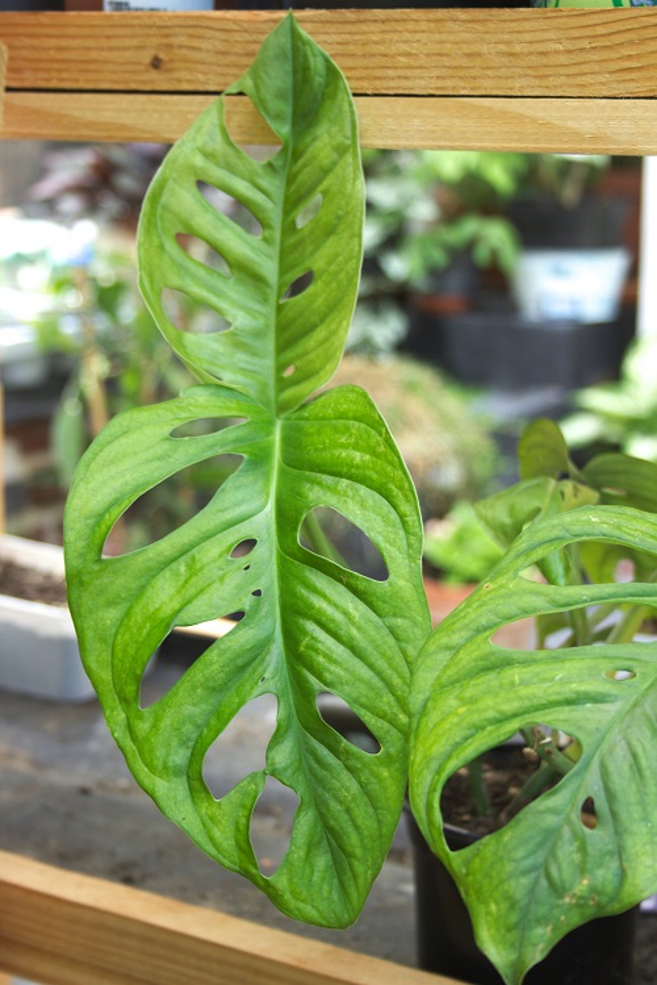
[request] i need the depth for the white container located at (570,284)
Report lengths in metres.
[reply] 2.610 metres
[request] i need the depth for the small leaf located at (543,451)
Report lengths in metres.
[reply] 1.262 metres
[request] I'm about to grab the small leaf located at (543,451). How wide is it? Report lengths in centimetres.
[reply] 3.5 centimetres
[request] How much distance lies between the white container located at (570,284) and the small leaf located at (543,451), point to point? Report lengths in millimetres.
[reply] 1392 millimetres
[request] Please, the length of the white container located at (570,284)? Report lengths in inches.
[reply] 6.7 inches
